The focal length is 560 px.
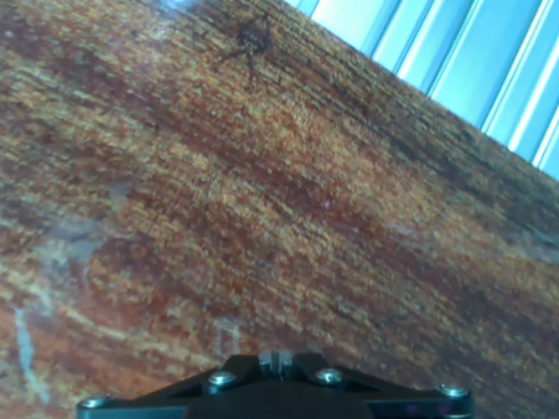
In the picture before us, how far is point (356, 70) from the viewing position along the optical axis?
0.296 meters

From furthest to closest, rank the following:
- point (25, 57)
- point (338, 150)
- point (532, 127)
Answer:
point (532, 127)
point (338, 150)
point (25, 57)

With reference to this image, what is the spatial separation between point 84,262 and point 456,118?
21.0 centimetres

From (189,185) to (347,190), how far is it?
0.274ft

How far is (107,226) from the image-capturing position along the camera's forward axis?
265mm

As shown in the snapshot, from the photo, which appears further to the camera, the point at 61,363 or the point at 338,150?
the point at 338,150

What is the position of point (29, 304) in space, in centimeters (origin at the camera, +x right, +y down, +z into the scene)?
(-11.4, 4.3, 25.7)

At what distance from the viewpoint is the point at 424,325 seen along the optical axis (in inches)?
12.17

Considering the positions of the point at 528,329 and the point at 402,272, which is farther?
the point at 528,329

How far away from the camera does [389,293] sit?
303 mm

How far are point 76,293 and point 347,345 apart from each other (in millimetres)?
139

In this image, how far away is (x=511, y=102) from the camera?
32.2 cm

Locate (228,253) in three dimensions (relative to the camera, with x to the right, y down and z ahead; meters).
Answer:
(-0.025, 0.022, 0.280)

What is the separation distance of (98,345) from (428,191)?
18.7 centimetres

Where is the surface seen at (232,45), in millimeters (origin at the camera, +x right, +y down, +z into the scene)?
(-23, -82, 279)

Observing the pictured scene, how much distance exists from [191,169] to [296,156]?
54 millimetres

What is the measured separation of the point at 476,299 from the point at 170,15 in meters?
0.224

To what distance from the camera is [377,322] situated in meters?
0.302

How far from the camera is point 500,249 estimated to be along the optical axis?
0.320 m

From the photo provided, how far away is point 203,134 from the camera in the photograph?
10.87 inches

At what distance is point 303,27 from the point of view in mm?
288

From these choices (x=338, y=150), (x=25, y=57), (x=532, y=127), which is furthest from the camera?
(x=532, y=127)

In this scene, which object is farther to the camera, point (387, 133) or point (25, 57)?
point (387, 133)
